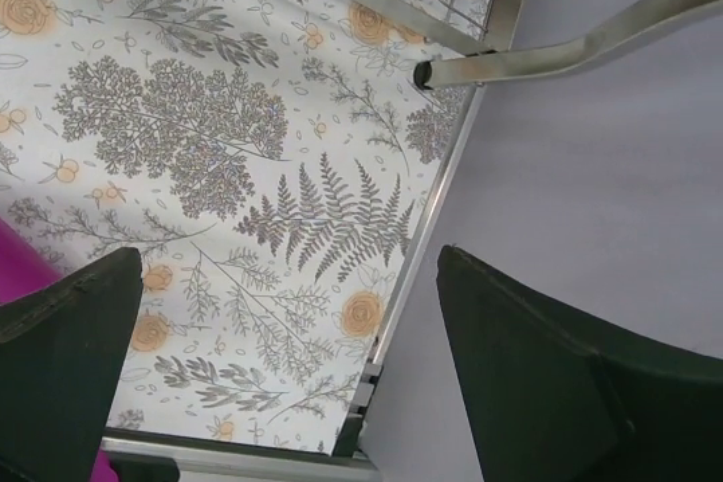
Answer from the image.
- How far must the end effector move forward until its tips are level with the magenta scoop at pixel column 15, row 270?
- 6.4 centimeters
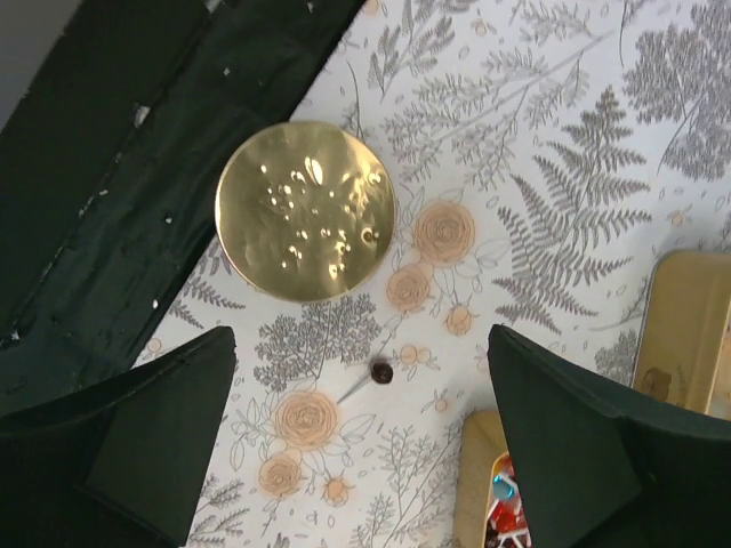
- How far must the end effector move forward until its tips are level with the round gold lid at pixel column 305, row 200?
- 7.2 centimeters
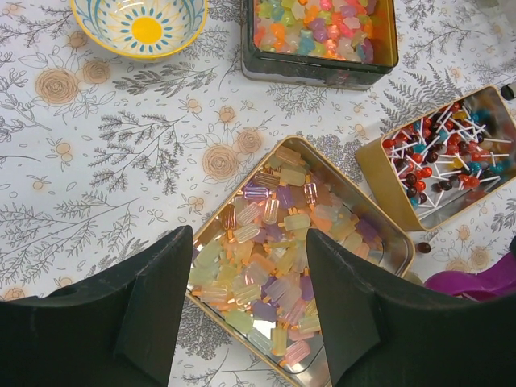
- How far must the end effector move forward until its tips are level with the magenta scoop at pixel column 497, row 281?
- 2.6 centimeters
